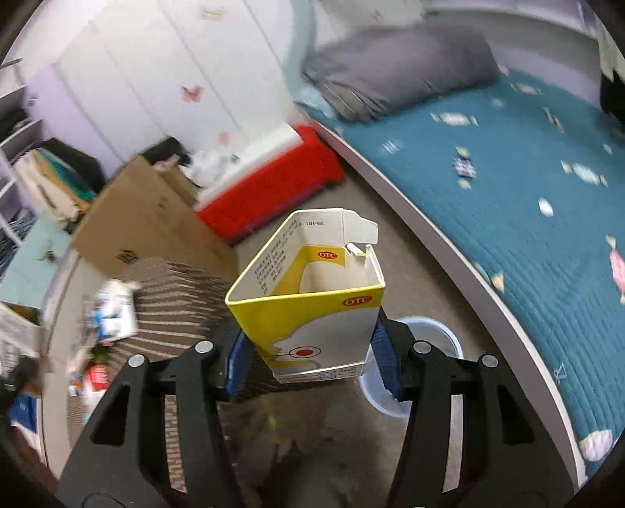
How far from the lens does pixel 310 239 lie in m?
0.180

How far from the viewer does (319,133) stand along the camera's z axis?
1.247m

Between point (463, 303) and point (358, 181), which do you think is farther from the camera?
point (358, 181)

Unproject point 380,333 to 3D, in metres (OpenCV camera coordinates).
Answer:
(0.027, 0.038, 0.091)

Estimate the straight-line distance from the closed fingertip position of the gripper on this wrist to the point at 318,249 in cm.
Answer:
6.0

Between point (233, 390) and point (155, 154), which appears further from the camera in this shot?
point (155, 154)

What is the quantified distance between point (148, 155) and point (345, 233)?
1.312m

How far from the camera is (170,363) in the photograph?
67mm

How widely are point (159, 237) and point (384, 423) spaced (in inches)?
41.63

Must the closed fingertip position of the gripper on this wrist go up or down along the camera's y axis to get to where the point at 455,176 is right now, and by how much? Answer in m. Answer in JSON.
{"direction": "up", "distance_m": 0.200}

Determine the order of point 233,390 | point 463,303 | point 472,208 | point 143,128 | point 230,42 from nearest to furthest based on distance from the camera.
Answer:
point 233,390 → point 472,208 → point 463,303 → point 230,42 → point 143,128

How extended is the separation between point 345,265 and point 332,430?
70.3cm

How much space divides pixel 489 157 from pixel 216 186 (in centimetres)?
122.4

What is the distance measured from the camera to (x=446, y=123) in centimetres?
66.7

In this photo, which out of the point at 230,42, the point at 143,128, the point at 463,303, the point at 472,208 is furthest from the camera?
the point at 143,128

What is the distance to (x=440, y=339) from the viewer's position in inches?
20.03

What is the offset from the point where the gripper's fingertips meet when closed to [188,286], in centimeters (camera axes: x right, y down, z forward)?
(-14.1, 1.4, 11.2)

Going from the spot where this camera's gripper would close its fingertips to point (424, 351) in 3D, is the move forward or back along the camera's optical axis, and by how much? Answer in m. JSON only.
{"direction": "back", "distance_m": 0.059}

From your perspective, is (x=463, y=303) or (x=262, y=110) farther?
(x=262, y=110)

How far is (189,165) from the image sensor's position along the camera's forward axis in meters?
1.159

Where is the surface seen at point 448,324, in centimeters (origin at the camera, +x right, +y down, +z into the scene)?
(46.0, 28.6, 69.4)

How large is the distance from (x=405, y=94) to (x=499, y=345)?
861 millimetres

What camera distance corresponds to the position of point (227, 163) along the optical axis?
4.369ft

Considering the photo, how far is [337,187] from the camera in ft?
4.532

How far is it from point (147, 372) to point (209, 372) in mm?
23

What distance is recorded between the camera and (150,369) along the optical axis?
2.37 inches

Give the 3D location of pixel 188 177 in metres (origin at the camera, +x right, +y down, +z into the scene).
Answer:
(-0.684, -0.347, 1.164)
